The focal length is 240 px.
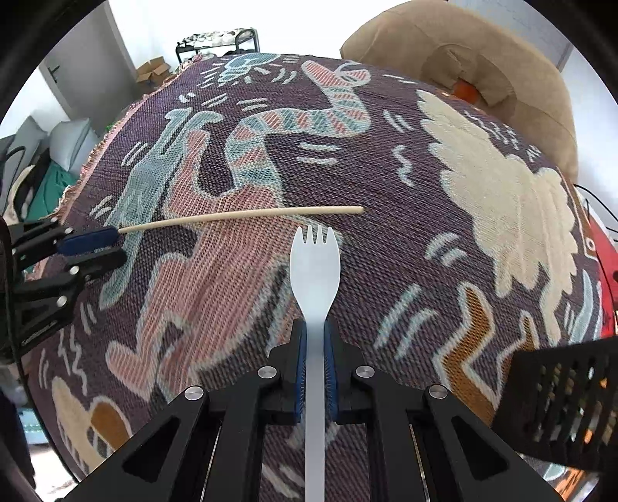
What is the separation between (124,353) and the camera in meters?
0.12

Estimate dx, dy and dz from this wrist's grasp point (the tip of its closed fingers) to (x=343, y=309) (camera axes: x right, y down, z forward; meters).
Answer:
(0.017, -0.011, 0.007)

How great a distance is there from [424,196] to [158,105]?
34.5 cm

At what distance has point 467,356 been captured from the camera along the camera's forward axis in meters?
0.12

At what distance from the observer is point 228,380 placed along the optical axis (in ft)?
0.40

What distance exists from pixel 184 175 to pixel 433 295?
212 mm

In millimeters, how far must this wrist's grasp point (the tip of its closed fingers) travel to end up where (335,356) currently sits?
43

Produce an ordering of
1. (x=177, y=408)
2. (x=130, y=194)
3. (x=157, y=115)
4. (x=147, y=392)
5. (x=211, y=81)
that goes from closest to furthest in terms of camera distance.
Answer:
(x=177, y=408)
(x=147, y=392)
(x=130, y=194)
(x=157, y=115)
(x=211, y=81)

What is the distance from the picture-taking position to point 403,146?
18.2 centimetres

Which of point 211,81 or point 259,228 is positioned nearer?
point 259,228

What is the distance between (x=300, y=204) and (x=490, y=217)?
0.16m

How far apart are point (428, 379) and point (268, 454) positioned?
0.11 metres

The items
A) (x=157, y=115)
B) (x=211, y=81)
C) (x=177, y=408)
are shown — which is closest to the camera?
(x=177, y=408)

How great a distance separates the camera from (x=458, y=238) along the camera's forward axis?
152mm

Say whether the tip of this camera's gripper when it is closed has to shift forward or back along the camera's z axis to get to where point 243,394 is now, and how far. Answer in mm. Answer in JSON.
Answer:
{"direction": "back", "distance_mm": 64}

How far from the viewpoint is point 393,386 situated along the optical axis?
70mm

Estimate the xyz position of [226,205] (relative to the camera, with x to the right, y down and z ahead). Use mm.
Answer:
(-61, -43, 157)

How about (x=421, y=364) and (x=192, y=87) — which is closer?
(x=421, y=364)

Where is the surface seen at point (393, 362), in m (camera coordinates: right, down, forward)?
(0.047, 0.056, 0.125)

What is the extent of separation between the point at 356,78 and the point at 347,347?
0.991 feet

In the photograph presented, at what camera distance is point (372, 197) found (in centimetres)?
16.1

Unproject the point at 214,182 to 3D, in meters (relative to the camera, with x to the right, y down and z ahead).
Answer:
(-0.077, -0.066, 0.168)

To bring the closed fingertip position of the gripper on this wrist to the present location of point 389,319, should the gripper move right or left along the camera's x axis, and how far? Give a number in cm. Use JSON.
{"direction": "right", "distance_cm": 4.5}

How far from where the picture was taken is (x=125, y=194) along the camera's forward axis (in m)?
0.17

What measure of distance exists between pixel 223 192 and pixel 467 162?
222 millimetres

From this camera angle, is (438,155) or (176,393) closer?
(176,393)

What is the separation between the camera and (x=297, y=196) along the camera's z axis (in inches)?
6.33
